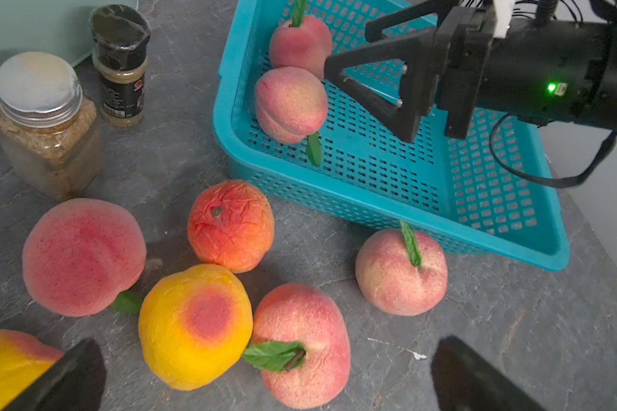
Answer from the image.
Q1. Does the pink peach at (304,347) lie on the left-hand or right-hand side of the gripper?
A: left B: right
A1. B

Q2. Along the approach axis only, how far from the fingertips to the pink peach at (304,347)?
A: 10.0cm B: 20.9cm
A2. A

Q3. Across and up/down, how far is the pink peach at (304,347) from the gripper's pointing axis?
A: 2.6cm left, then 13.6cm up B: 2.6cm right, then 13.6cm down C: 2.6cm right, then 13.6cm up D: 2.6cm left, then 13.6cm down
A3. B

